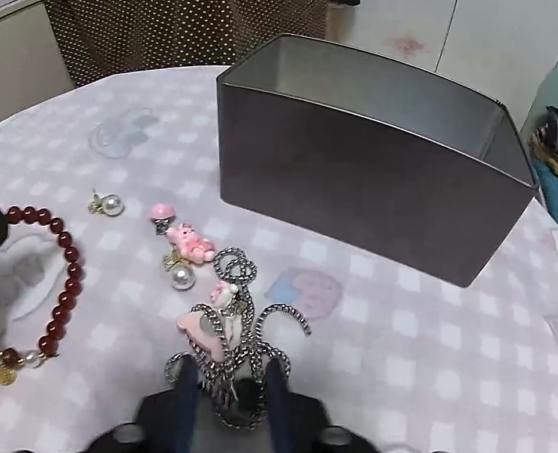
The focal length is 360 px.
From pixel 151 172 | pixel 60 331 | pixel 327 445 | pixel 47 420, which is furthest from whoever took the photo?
pixel 151 172

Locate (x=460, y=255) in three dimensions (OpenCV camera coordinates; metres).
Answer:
(0.087, 0.011, 0.155)

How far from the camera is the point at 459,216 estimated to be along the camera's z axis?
142mm

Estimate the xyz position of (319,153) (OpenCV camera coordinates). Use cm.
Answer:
(1.7, -3.1, 14.8)

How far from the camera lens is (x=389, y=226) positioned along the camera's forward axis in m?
0.16

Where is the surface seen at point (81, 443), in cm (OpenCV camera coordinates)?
(-7.0, 7.8, 9.8)

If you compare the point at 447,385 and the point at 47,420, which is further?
the point at 447,385

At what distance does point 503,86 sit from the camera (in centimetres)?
101.9

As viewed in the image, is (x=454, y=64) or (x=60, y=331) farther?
(x=454, y=64)

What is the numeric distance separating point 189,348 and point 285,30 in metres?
0.77

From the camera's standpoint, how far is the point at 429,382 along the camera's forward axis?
131mm

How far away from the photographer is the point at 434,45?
1.05m

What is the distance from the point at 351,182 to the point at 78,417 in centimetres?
14.6

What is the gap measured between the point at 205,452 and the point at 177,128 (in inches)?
8.08

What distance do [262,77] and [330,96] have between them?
0.172ft

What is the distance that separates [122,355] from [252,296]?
0.06m

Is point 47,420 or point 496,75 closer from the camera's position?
point 47,420

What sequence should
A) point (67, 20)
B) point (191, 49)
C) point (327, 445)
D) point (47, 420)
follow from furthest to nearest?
point (67, 20) → point (191, 49) → point (47, 420) → point (327, 445)

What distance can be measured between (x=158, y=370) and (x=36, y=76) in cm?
86.7

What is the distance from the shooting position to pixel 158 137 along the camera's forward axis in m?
0.23

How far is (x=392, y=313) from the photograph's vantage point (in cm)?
15.3

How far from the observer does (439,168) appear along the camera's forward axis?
0.431ft

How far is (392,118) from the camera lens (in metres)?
0.22
